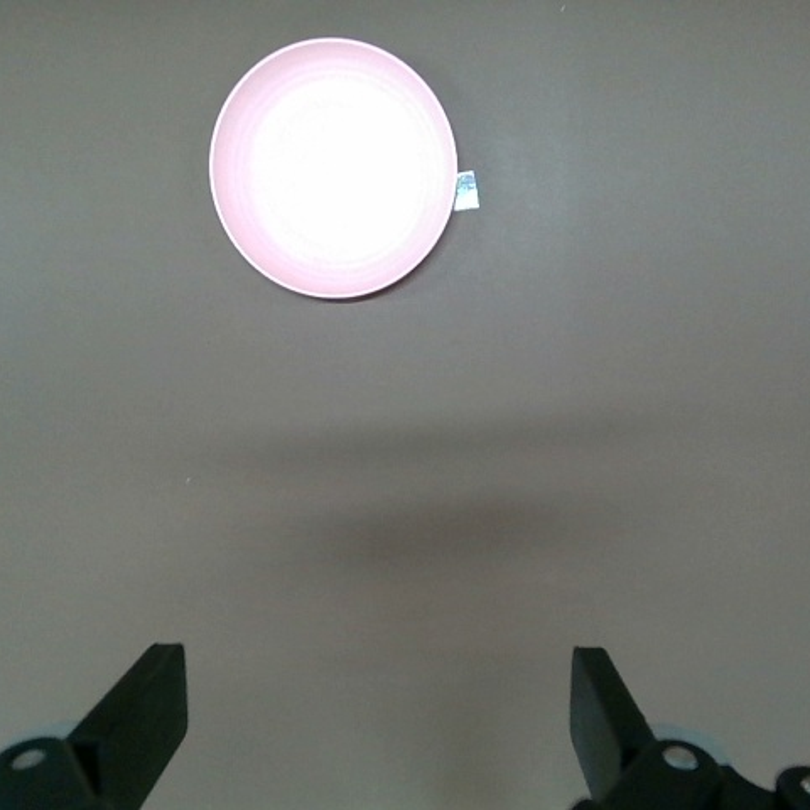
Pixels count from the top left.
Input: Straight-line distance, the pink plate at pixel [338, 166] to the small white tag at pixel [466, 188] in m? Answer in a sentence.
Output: My estimate is 0.11m.
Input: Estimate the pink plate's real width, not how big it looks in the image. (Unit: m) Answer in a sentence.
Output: It's about 0.20m across.
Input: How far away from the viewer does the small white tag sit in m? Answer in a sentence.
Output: I'd say 0.54m.
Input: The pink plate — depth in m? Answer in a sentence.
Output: I'd estimate 0.53m.
